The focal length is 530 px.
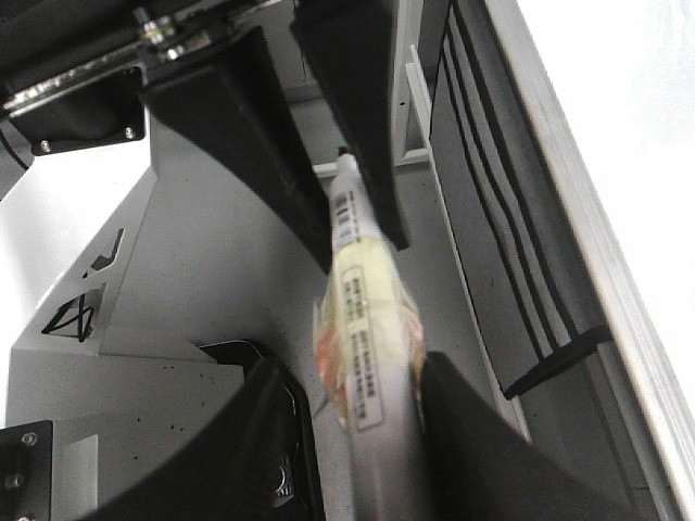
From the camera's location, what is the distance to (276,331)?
47.26 inches

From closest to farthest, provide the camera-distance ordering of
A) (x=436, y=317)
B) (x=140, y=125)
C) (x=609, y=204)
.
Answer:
(x=609, y=204), (x=140, y=125), (x=436, y=317)

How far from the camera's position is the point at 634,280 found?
280mm

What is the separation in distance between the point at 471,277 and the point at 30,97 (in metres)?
0.59

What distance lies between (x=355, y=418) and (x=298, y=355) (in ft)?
3.61

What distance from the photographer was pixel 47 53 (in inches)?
4.98

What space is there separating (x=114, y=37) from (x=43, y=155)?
1.347 ft

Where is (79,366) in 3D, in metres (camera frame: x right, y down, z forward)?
(-0.271, 0.117, 0.535)

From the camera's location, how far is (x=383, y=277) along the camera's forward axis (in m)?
0.12

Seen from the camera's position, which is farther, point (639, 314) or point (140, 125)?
point (140, 125)

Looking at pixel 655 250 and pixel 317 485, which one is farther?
pixel 317 485

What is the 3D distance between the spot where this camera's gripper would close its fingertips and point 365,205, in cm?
5.1

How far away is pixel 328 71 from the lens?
0.12 meters

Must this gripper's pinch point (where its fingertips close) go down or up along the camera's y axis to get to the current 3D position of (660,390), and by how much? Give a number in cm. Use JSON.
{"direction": "down", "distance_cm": 3.7}

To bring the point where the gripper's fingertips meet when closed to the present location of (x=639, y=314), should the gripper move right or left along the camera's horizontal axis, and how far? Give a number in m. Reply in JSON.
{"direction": "right", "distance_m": 0.147}

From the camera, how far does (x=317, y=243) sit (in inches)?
5.72

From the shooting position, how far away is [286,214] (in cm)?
13.9

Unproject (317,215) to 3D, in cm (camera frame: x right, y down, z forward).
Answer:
(-0.9, -0.9, 14.3)

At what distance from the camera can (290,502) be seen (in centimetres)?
86.6

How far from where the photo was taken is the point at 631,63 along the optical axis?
0.29 meters

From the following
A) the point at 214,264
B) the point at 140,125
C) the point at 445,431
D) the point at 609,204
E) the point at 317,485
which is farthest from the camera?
the point at 214,264

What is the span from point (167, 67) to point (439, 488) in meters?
0.10

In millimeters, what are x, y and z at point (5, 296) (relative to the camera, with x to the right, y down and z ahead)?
(-276, 38, 429)

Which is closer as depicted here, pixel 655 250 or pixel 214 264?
pixel 655 250

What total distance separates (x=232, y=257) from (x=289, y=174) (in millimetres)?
1181

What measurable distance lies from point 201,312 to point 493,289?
820 mm

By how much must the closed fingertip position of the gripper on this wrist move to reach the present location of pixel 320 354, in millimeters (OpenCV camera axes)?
(-8, -6, 11)
